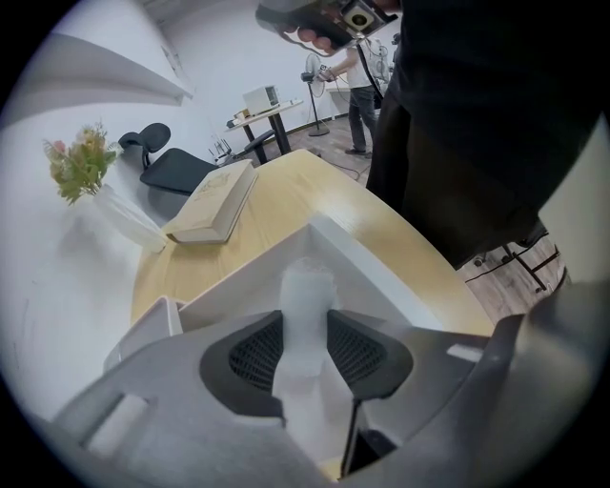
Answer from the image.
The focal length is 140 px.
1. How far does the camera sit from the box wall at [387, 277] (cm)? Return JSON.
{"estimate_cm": 9.9}
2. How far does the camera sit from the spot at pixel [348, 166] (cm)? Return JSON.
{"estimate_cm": 150.0}
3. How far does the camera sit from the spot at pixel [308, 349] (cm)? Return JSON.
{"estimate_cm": 9.5}
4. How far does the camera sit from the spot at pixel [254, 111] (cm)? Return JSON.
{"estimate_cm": 116.7}
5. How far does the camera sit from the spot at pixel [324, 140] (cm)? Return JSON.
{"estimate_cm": 202.4}
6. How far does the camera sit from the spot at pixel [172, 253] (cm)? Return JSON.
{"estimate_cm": 27.4}
